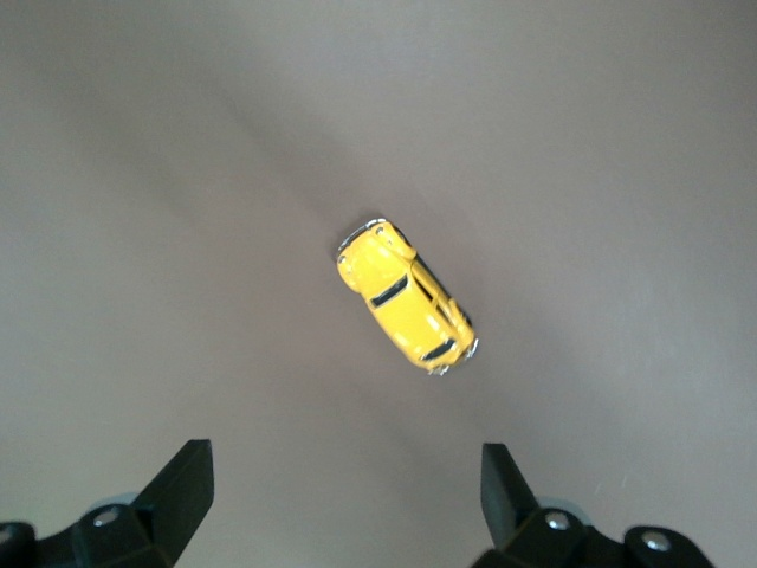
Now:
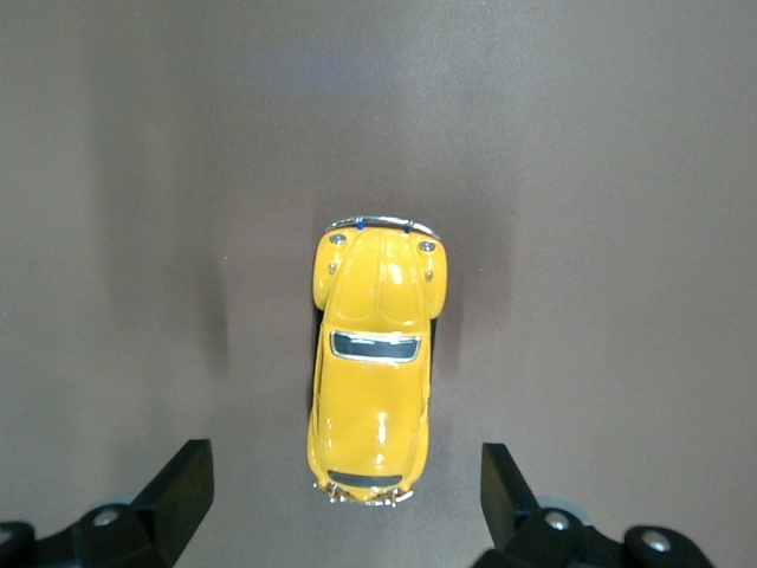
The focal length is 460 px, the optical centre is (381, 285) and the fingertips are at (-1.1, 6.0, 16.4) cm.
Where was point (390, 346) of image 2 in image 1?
[396, 287]
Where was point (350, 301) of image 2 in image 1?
[366, 280]
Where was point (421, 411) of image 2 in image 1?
[433, 303]
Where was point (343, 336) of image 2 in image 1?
[374, 298]
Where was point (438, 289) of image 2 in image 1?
[398, 245]
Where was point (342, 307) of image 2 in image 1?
[365, 285]
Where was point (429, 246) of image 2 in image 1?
[381, 229]
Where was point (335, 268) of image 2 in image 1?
[351, 271]
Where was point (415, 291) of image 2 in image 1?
[389, 254]
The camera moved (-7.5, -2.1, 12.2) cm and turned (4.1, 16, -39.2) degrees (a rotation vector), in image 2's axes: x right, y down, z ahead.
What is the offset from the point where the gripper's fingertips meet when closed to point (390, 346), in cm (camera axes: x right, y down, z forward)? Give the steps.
Same point in image 1: (396, 287)
Lens distortion: small
With the camera's turn undone = (396, 287) rotated by (-4.1, -16, 39.2) degrees = (259, 284)
Disparity in x = 259 − 390 = -131 px
Pixels from centre = 259 − 381 = -122 px
Depth = (focal length × move right − pixels from centre × move ahead) / disparity = (460 × (-7.5) − (-122) × 12.2) / (-131) = (-3450 − (-1488.4)) / (-131) = -1961.6 / (-131) = 15.0 cm
Right of the camera = (x − centre x) × depth / focal length = (390 − 381) × 15.0 / 460 = 0.3 cm
Down from the camera = (y − centre y) × depth / focal length = (346 − 285) × 15.0 / 460 = 2.0 cm
From the fingertips = (right, down, depth) − fingertips = (0.3, 2.0, 15.0) − (-1.1, 6.0, 16.4) = (1.4, -4.0, -1.4) cm
Would the fingertips close on that exact spot? no
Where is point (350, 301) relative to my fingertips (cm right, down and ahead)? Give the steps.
Same point in image 1: (366, 280)
Lens distortion: small
With the camera's turn undone = (366, 280) rotated by (-4.1, -16, 39.2) degrees = (239, 258)
Disparity in x = 239 − 350 = -111 px
Pixels from centre = 239 − 381 = -142 px
Depth = (focal length × move right − pixels from centre × move ahead) / disparity = (460 × (-7.5) − (-142) × 12.2) / (-111) = (-3450 − (-1732.4)) / (-111) = -1717.6 / (-111) = 15.5 cm
Right of the camera = (x − centre x) × depth / focal length = (350 − 381) × 15.5 / 460 = -1.0 cm
Down from the camera = (y − centre y) × depth / focal length = (301 − 285) × 15.5 / 460 = 0.5 cm
From the fingertips = (right, down, depth) − fingertips = (-1.0, 0.5, 15.5) − (-1.1, 6.0, 16.4) = (0.1, -5.5, -0.9) cm
Would the fingertips close on that exact spot? no
